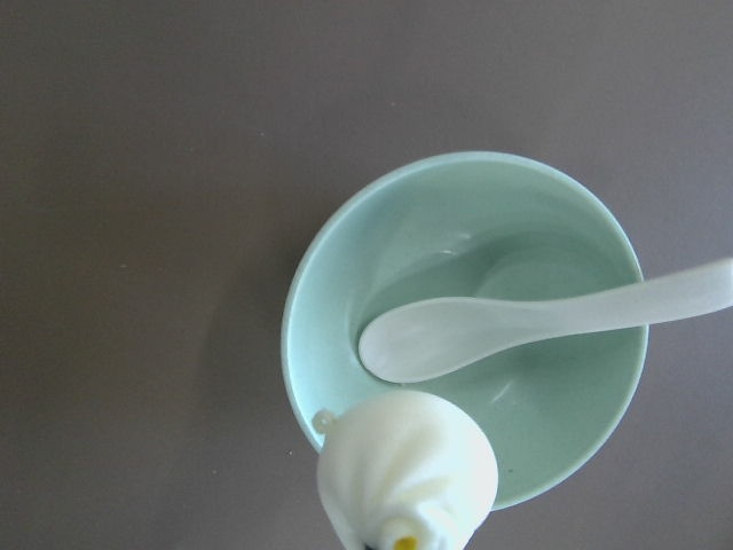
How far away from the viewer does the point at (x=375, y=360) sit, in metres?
Somewhere near 0.233 metres.

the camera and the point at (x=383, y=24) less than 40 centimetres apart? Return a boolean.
true

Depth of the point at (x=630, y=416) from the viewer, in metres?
0.267 metres or so.

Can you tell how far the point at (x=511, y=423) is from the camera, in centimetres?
About 23.0 centimetres.

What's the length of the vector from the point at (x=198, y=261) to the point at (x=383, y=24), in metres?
0.127 metres or so.

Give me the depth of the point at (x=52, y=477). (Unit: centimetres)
Around 23.4 centimetres.

